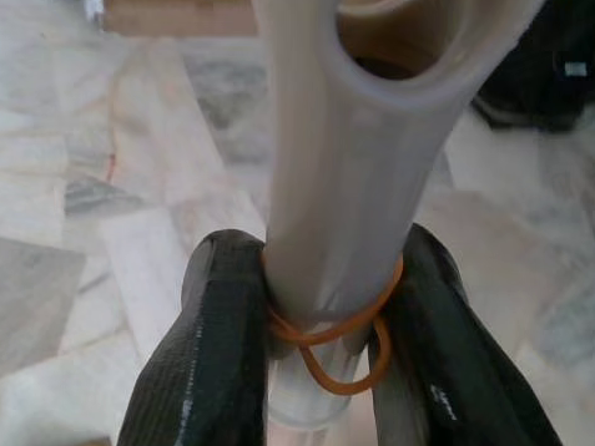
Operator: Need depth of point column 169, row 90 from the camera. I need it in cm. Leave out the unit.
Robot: 114.9
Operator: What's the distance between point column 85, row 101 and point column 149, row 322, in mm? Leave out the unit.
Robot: 543
